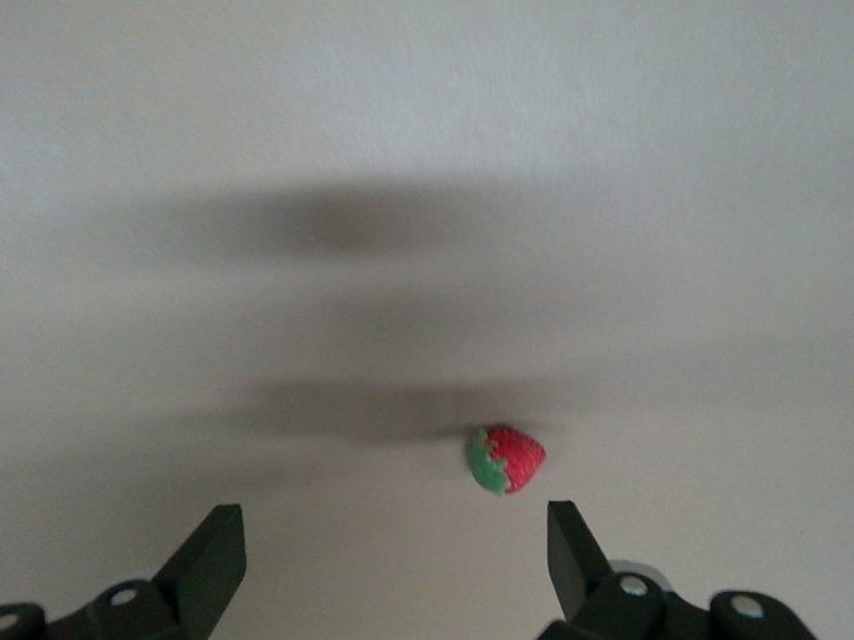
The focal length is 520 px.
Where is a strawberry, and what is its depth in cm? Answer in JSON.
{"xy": [505, 456], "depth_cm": 23.9}
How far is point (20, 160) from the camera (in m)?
0.211
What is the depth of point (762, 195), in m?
0.218
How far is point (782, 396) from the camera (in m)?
0.246
